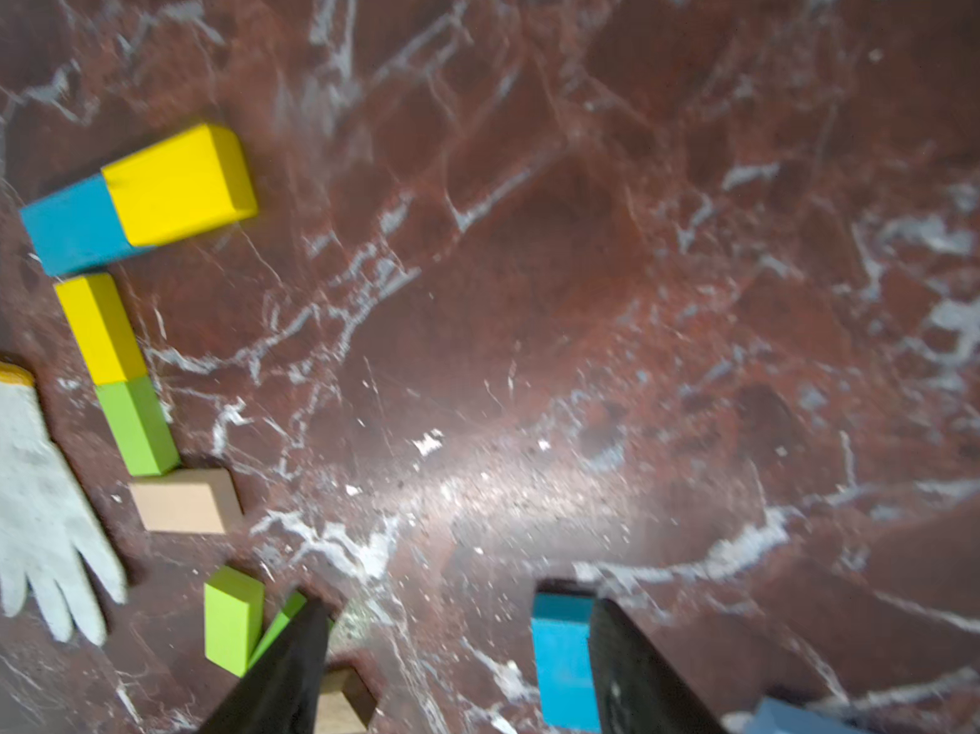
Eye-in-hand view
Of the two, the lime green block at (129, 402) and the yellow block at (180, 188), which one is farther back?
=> The lime green block.
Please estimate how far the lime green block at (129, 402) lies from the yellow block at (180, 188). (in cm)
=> Approx. 11.1 cm.
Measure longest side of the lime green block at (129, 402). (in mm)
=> Approx. 50 mm.
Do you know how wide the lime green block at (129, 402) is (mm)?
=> Approx. 28 mm.
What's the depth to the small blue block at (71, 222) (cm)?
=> Approx. 19.2 cm.
